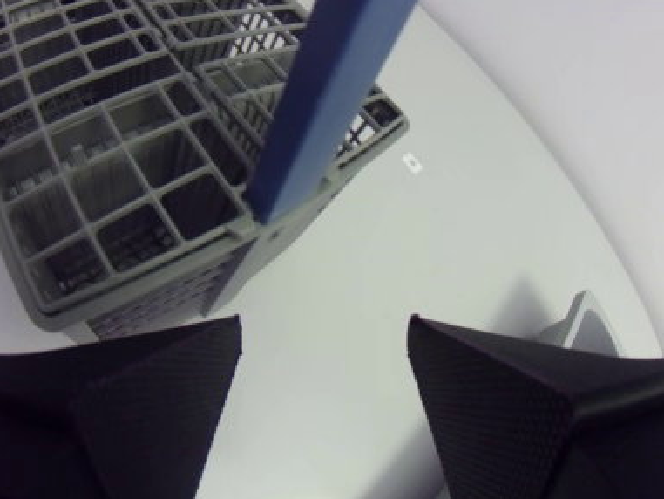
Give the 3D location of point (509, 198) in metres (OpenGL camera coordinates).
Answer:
(0.184, 0.051, -0.378)

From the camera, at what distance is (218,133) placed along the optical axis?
0.115m

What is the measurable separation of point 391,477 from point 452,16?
0.562 metres

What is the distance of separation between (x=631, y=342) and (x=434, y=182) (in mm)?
363

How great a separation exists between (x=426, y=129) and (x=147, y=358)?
1.134ft

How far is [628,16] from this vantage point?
0.316 meters

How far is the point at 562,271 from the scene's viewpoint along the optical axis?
375 mm

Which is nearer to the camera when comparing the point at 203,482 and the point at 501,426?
the point at 501,426

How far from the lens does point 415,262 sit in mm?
287

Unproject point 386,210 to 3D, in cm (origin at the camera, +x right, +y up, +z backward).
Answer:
(4.0, 2.9, -29.4)

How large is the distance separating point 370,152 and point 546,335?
24.7cm

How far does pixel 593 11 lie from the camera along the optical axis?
0.345m

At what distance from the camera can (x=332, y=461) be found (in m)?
0.203

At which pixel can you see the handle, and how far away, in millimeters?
(354, 49), 67 millimeters

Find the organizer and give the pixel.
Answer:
(581, 321)

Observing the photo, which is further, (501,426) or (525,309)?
(525,309)

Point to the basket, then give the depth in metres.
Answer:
(86, 121), 0.095 metres

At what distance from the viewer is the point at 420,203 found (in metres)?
0.315

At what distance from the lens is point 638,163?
402 millimetres

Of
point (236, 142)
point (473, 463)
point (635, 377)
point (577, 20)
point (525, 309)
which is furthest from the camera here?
point (577, 20)
